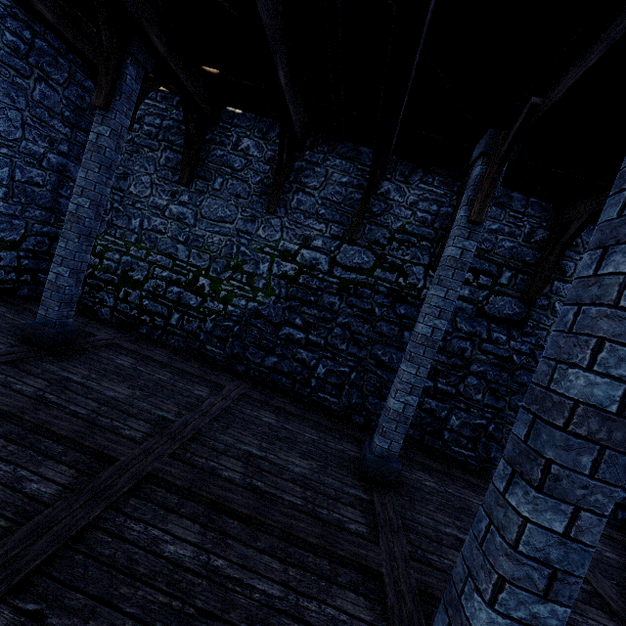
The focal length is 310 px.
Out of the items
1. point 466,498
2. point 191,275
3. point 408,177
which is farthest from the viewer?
point 191,275

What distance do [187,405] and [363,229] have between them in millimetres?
5194

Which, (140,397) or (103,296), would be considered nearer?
(140,397)

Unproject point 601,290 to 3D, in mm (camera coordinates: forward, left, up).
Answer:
(1490, -1371, 105)

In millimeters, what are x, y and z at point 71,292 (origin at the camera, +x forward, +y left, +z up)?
(5523, 4255, 354)

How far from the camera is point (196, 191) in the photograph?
771 cm

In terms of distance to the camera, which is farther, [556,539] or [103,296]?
[103,296]

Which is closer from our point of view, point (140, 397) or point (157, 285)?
point (140, 397)

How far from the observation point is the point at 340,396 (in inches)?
276

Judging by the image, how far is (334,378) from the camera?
23.1ft

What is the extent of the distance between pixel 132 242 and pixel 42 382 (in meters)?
4.57

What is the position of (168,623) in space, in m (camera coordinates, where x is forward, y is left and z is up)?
(2.13, 0.98, -2.12)

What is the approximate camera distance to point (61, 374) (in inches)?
189

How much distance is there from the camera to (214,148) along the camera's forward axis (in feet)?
25.0

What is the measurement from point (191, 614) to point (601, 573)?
567cm

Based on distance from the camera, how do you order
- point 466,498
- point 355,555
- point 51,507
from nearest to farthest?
point 51,507 → point 355,555 → point 466,498

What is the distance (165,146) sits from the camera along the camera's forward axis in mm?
7766

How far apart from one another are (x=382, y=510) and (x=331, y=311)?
13.7 ft

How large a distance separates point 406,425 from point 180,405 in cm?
360

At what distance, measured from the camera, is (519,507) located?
1.52m

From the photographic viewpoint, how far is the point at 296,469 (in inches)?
174

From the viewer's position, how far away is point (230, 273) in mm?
7672

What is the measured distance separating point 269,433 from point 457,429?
401cm
